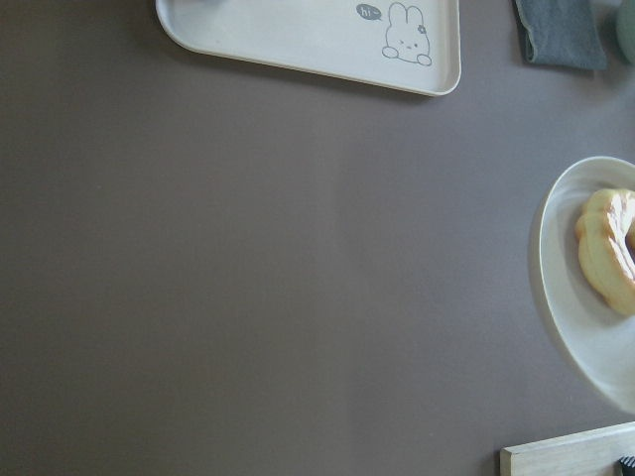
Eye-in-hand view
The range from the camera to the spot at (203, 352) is 38 cm.
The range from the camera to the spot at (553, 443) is 50 cm.
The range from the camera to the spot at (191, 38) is 39 cm.
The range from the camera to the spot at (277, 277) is 41 cm.
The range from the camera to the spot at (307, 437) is 40 cm.
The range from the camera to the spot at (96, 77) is 36 cm.
